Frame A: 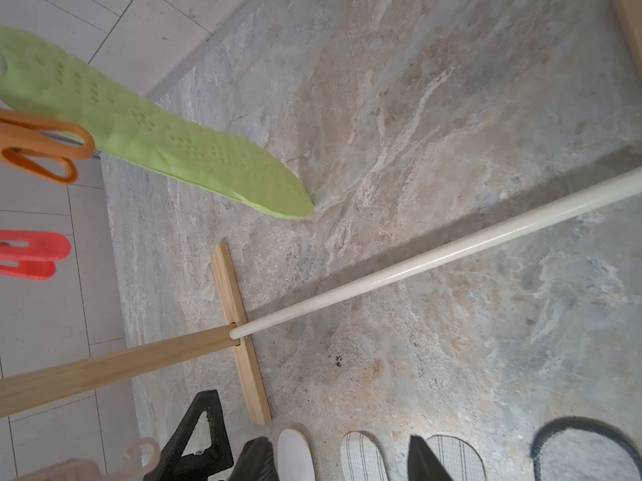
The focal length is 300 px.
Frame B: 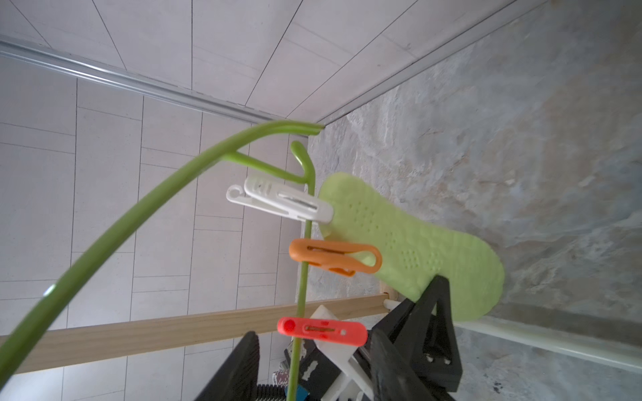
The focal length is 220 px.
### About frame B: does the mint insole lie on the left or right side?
right

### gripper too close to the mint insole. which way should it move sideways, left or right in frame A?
right

